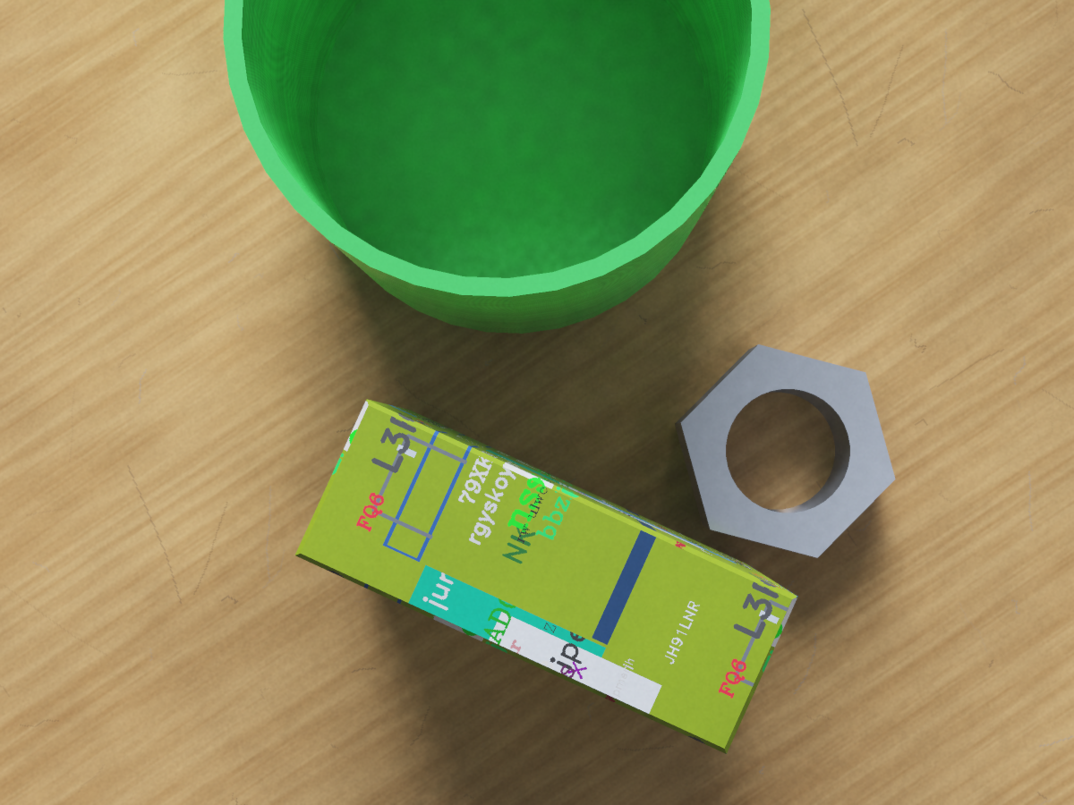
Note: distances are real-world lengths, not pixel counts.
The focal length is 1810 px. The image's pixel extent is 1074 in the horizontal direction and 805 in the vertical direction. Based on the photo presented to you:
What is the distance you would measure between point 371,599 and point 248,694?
0.033 m

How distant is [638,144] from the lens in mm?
381

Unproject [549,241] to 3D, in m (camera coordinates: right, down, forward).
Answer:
(0.003, -0.034, 0.380)

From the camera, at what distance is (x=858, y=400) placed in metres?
0.362

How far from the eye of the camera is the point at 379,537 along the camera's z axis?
298mm

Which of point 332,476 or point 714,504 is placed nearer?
point 332,476

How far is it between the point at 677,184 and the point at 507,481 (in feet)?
0.352

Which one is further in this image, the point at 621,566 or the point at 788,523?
the point at 788,523

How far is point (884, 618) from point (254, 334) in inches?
5.77

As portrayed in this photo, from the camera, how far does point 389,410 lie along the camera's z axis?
0.299 metres

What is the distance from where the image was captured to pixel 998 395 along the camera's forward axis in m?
0.382

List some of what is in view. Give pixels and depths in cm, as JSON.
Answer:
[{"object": "nut", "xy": [846, 423], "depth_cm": 36.2}]

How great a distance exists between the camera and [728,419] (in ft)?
1.189

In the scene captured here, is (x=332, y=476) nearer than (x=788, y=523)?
Yes

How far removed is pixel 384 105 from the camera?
382 mm

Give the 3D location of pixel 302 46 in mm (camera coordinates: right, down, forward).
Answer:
(-46, -69, 352)

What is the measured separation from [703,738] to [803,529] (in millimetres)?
76

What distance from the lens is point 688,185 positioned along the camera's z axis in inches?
14.97
